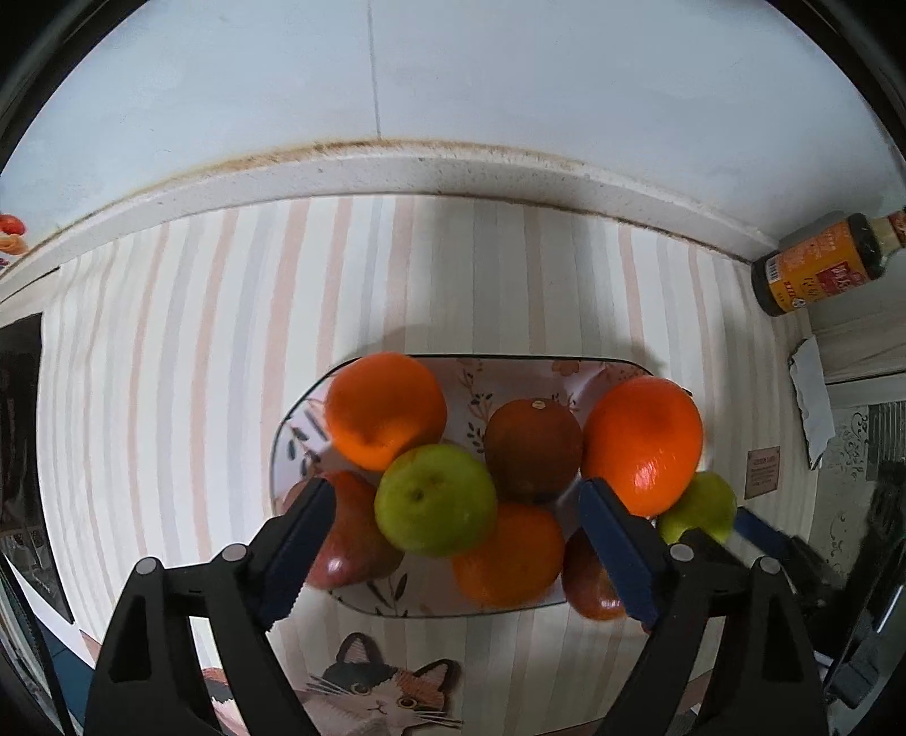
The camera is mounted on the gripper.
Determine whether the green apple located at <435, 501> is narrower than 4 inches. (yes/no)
Yes.

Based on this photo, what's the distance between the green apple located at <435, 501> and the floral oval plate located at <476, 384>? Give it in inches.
3.6 inches.

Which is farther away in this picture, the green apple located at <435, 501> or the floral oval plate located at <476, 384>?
The floral oval plate.

